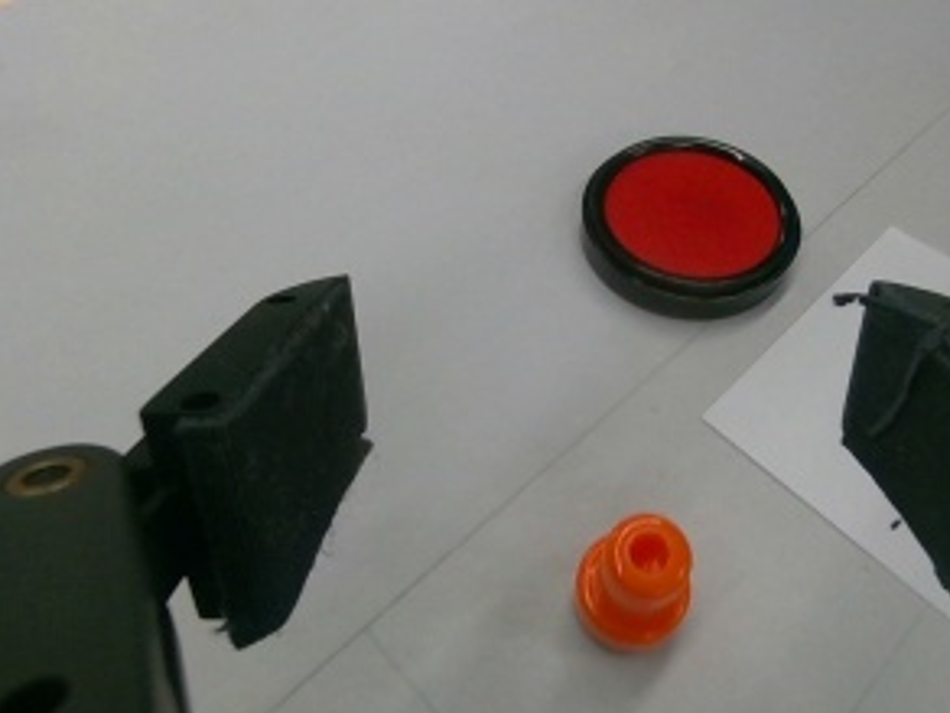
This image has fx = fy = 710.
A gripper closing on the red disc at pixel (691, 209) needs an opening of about 5.4 centimeters.
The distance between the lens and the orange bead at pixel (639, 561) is 14.4 centimeters.
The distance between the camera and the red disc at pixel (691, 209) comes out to 22.2 centimeters.
